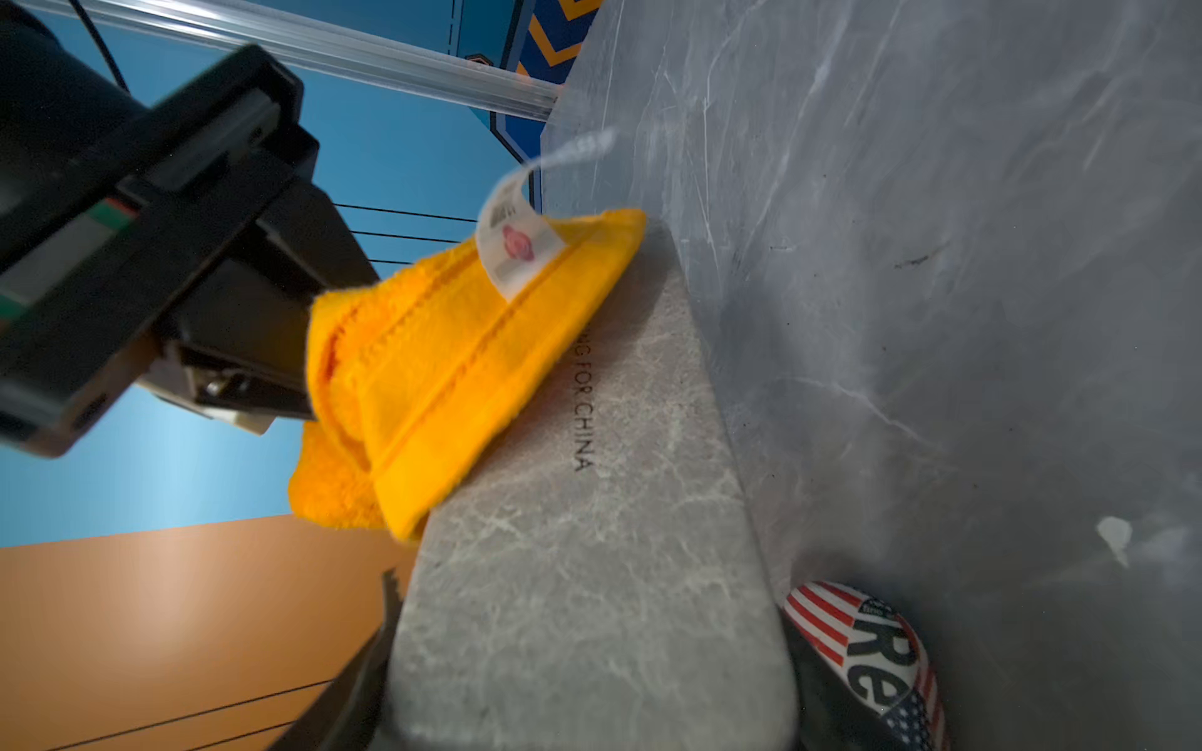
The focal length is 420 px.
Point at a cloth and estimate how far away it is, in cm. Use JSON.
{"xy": [456, 365], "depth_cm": 9.3}
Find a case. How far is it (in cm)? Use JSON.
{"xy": [585, 585], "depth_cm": 7.5}
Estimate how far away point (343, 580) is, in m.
0.557
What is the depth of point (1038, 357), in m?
0.146
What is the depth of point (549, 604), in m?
0.073
